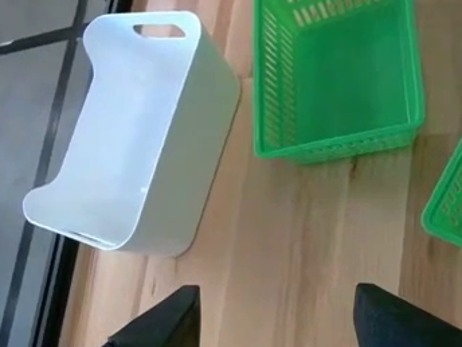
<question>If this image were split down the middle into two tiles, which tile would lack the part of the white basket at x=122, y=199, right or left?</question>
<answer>right</answer>
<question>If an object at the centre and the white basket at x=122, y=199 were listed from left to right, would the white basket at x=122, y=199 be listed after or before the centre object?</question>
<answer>before</answer>
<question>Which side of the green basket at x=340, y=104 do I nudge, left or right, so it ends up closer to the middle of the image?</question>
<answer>right</answer>
